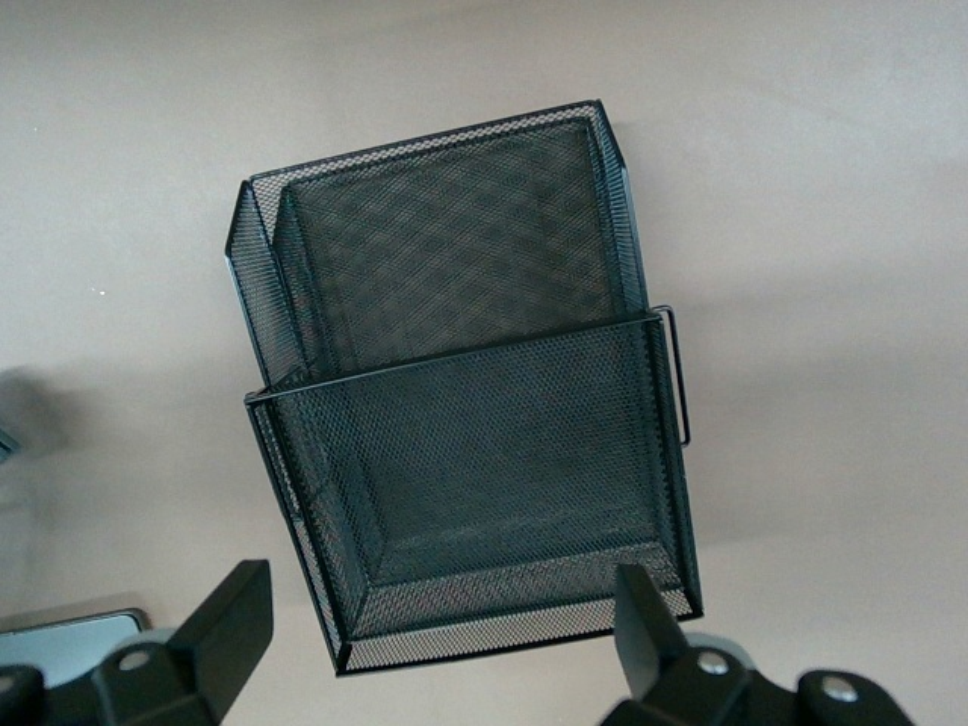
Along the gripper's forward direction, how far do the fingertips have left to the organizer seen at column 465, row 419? 333 mm
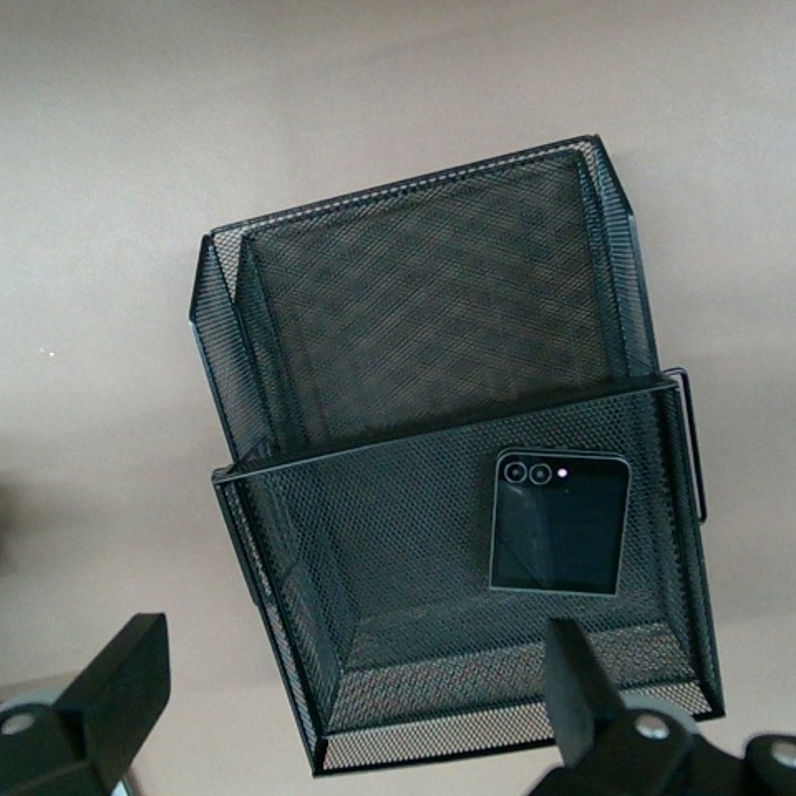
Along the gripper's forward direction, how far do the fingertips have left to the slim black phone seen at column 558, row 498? 180 mm
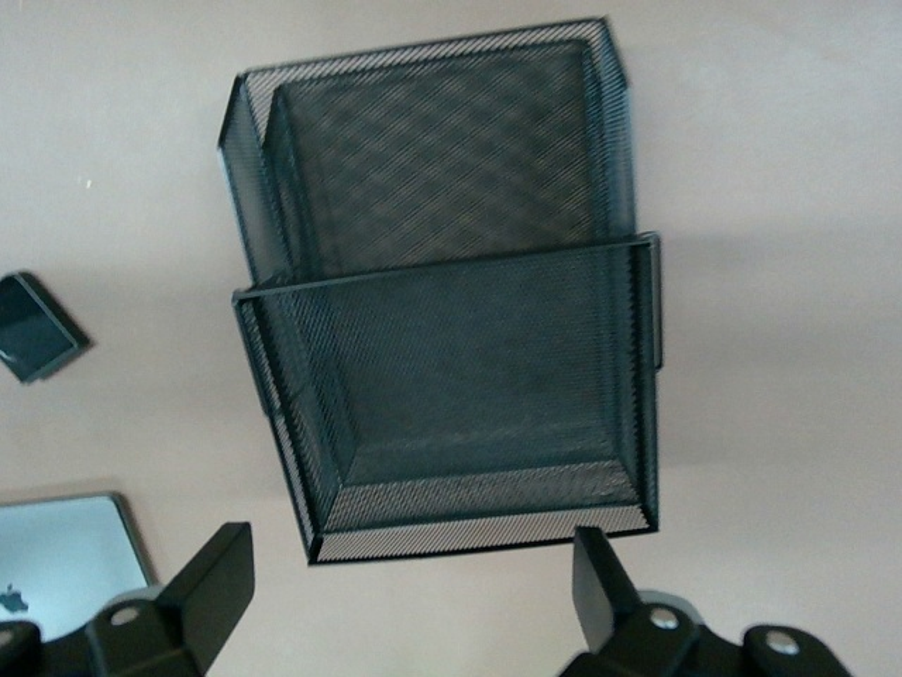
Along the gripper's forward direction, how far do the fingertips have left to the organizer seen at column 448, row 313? 319 mm
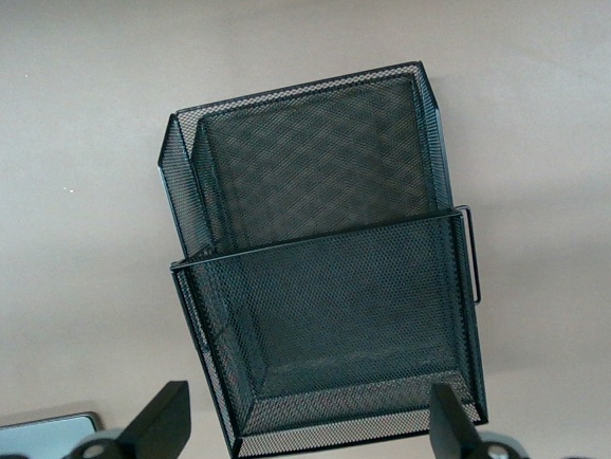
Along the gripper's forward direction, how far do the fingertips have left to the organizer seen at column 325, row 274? 332 mm
